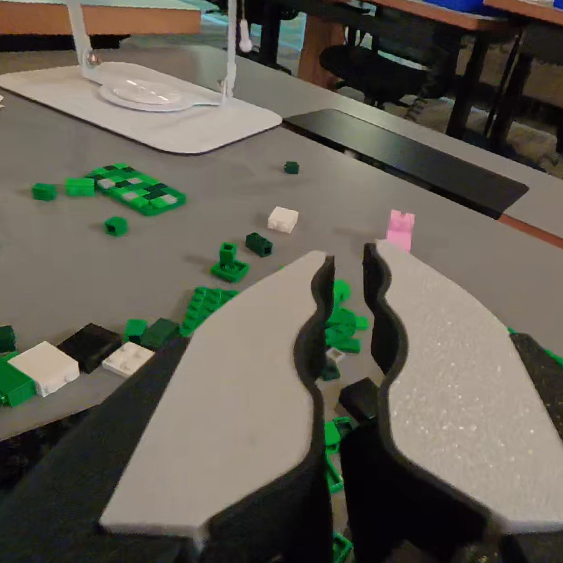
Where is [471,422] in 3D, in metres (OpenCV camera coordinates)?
(0.030, 0.022, 0.073)

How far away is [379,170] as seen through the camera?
456 mm

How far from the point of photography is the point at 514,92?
69.17 inches

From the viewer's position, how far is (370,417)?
0.673ft

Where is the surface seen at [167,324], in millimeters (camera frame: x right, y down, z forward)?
(-50, 21, 241)

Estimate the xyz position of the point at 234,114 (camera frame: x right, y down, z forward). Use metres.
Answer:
(-0.041, -0.165, 0.513)

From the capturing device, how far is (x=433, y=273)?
109 mm

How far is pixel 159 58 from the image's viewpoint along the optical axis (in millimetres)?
661

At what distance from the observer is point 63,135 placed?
1.400ft

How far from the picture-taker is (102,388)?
21.7cm

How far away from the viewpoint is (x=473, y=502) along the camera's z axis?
62 mm

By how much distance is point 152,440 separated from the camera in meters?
0.08
